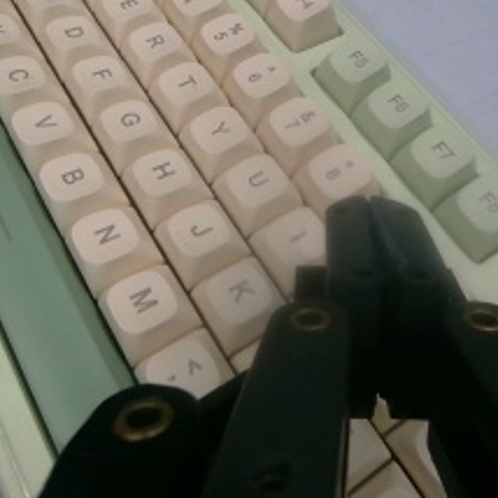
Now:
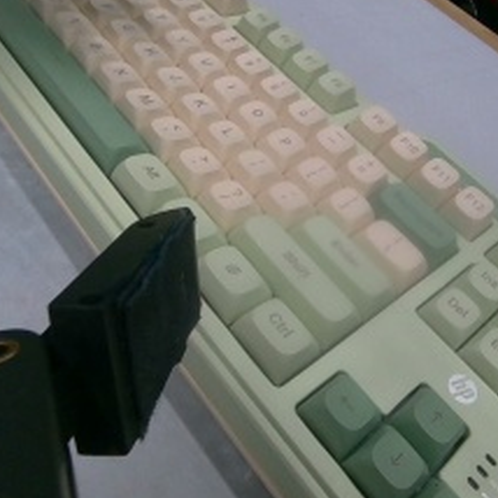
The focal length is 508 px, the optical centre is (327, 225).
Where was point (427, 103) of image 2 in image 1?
out of view
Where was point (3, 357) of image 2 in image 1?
on the gripper
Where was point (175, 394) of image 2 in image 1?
out of view
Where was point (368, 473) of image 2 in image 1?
out of view
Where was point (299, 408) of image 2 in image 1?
out of view
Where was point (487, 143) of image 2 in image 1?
out of view
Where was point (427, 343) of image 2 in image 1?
out of view
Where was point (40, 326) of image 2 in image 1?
out of view
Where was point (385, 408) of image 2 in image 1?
out of view
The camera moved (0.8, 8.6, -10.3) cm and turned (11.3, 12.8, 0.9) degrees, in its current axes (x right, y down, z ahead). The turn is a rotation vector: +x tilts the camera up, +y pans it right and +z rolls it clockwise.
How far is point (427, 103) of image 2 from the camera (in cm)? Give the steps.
Same point in image 1: out of view, so can't triangulate
Estimated depth ≈ 33.7 cm
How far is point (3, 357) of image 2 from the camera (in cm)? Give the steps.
Same point in image 1: it moves with the camera, so can't triangulate
Estimated depth ≈ 6.5 cm
